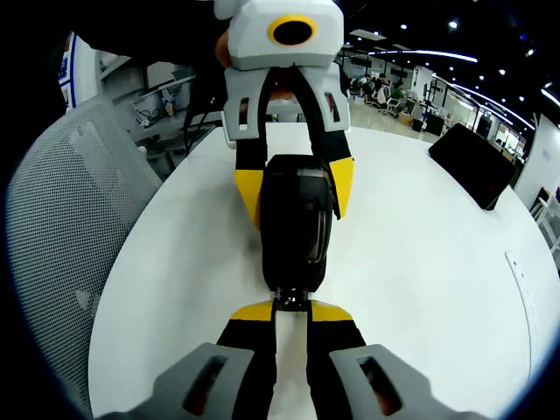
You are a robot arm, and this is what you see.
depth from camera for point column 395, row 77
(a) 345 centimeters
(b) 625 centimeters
a
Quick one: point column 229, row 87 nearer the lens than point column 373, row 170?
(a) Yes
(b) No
a
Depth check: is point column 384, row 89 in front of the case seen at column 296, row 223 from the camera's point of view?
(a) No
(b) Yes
a
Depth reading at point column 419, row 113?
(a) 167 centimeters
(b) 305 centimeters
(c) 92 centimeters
b
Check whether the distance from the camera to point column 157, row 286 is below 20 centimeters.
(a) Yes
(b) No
a
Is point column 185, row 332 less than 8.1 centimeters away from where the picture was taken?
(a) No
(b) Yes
a
